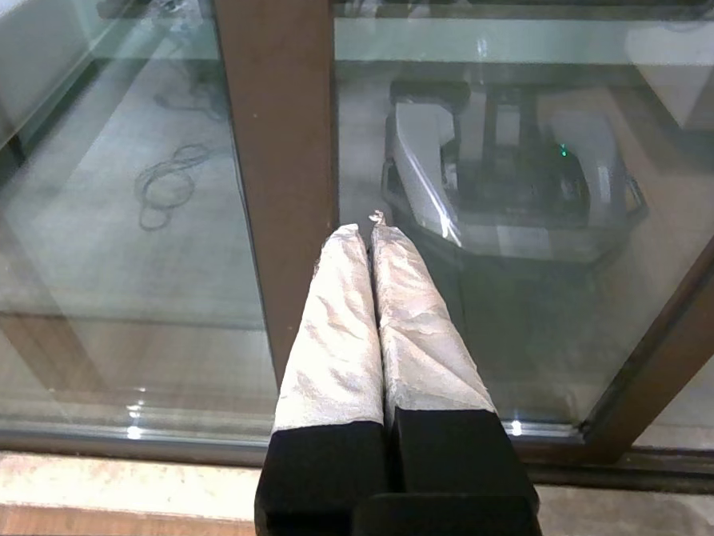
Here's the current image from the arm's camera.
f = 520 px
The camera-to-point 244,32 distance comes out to 30 centimetres.
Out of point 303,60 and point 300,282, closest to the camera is point 303,60.
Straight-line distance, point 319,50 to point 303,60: 1 centimetre.
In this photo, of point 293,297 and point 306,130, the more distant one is point 293,297.
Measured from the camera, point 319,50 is 32 centimetres away.
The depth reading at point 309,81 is 33 centimetres.
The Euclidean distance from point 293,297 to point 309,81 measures 22 centimetres.
